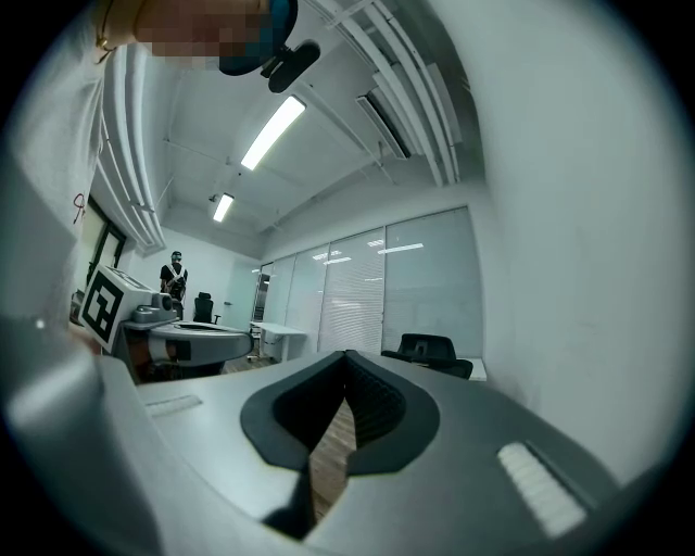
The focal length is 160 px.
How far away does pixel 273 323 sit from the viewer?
3.454 meters

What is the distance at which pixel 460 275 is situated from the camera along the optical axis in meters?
1.495

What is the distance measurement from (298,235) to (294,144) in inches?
78.04

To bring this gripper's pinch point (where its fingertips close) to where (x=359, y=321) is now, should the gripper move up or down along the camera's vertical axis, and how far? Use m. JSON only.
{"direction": "down", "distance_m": 0.597}

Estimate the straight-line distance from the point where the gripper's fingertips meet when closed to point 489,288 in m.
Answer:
1.765

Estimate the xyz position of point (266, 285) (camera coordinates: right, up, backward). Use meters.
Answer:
(-2.322, -0.349, -4.340)

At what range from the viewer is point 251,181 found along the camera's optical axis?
2.723 metres

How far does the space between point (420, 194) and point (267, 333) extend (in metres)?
3.707

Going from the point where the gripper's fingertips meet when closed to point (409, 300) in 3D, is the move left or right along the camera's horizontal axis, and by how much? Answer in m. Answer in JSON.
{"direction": "right", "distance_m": 0.700}

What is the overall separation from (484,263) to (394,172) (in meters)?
1.915

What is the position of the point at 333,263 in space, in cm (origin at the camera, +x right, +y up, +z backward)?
(-24.8, 15.6, -270.6)

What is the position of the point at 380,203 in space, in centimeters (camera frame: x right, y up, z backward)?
(48.6, 105.8, -237.7)

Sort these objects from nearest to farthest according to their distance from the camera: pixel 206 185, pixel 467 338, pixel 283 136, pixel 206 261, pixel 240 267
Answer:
pixel 467 338
pixel 283 136
pixel 206 185
pixel 206 261
pixel 240 267

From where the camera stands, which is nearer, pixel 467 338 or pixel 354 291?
pixel 467 338

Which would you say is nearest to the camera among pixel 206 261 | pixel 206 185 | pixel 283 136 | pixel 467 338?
pixel 467 338

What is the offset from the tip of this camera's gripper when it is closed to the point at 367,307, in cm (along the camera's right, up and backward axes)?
(25.0, -40.3, -198.4)

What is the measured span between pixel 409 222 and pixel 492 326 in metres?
1.515

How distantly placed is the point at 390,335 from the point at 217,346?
1.917m

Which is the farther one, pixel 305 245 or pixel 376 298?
pixel 305 245

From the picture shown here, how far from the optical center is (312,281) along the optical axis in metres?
2.943

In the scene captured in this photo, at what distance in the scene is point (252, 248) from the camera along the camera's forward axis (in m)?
4.559

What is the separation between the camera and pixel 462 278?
147.8 centimetres

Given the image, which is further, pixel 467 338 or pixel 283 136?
pixel 283 136

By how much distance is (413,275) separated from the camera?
183.5 centimetres

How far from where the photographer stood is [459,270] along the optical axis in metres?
1.510

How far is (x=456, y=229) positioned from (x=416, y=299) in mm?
909

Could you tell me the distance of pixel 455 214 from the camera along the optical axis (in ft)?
5.415
